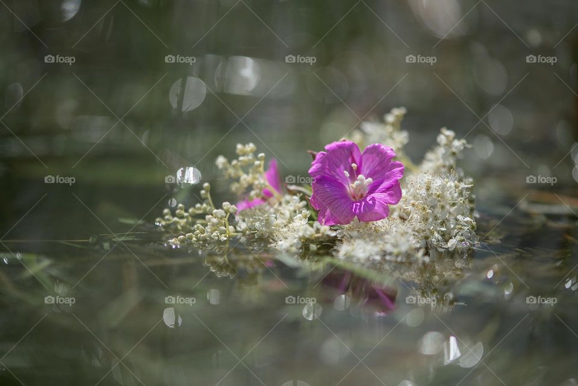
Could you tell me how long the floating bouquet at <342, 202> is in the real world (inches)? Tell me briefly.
End to end, the floating bouquet at <342, 202> spans about 3.1 inches.

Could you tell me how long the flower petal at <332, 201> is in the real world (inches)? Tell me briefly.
End to end, the flower petal at <332, 201> spans about 0.5 inches.

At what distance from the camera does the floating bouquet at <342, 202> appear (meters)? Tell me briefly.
The distance between the lens and the floating bouquet at <342, 202> is 0.204 meters.

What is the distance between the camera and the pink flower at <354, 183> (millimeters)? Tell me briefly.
The pink flower at <354, 183> lies at roughly 203 millimeters from the camera.

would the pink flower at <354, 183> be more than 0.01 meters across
yes

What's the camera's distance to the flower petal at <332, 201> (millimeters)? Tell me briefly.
The distance between the lens and the flower petal at <332, 201> is 204 millimeters.

